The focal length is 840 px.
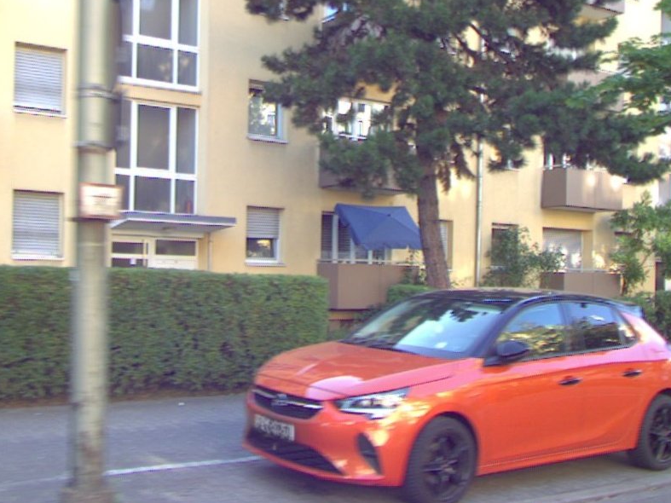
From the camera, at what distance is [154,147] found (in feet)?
65.8

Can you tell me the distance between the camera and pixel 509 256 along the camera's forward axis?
24.0 metres

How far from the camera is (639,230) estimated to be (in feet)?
92.6

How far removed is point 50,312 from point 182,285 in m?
1.60

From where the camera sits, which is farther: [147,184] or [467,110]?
[147,184]

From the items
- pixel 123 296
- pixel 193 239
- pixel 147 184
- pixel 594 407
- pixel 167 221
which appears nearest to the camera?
pixel 594 407

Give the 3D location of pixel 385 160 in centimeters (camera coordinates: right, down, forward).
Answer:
(78, -143, 1408)

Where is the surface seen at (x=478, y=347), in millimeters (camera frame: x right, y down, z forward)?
(1022, 680, 6370)

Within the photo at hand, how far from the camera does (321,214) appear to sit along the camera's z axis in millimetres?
21142

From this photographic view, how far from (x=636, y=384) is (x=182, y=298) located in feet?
15.7

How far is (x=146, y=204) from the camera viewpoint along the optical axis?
17894mm

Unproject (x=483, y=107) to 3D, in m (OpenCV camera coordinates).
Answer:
(2.46, -2.36, 14.95)

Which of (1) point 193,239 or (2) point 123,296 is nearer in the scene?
(2) point 123,296

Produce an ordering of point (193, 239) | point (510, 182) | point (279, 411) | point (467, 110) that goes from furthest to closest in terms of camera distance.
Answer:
point (510, 182) → point (193, 239) → point (467, 110) → point (279, 411)

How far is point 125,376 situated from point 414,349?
4343mm

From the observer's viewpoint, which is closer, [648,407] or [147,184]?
[648,407]

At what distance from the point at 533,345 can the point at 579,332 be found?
48 cm

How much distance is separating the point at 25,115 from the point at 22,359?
341 inches

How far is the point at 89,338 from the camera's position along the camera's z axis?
4.83 meters

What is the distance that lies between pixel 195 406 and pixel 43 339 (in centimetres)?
175

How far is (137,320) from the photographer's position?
29.9 ft

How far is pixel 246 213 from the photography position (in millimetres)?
19169

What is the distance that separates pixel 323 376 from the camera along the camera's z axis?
19.3 feet
